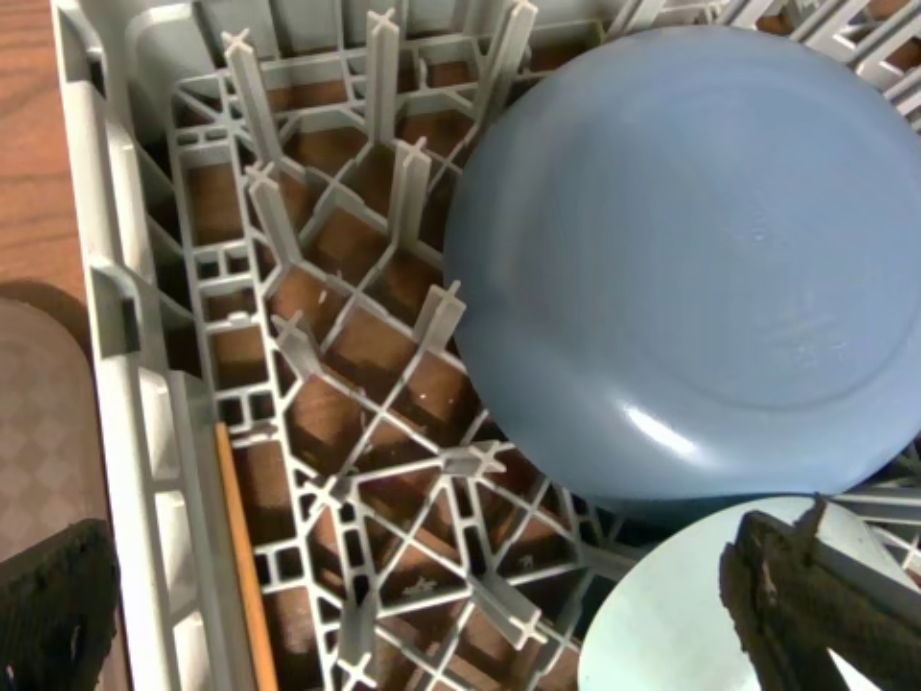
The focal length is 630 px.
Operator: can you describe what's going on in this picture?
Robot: a light grey plastic dish rack sits on a brown wooden surface, with a large blue dish resting upside down in it and a pale, mint-coloured dish below that. a thin orange-brown stick is tucked along the left side of the rack, and part of a brown object with rounded corners shows outside it. dark gripper fingers poke in at the bottom corners.
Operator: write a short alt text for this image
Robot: a blue dish and a pale dish in a grey plastic drying rack, seen from above between two dark gripper fingers.
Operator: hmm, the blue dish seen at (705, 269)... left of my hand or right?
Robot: right
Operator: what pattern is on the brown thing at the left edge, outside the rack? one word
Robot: checkered
